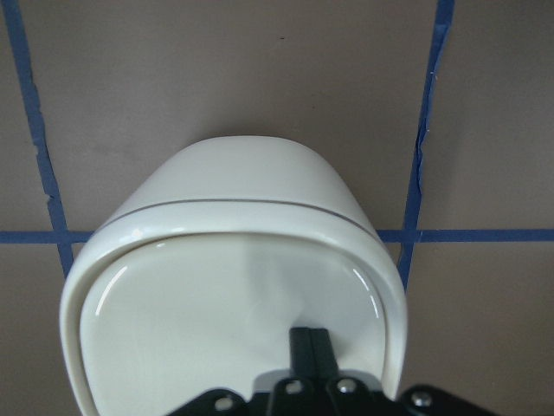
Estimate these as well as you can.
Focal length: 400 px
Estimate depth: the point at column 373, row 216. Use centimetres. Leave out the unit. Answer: 28.0
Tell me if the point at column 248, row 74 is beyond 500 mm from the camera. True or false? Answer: false
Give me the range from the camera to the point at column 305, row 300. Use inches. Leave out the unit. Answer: 5.8
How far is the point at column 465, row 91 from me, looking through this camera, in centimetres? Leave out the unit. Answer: 24.6
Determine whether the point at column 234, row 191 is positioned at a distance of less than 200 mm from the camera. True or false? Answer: true
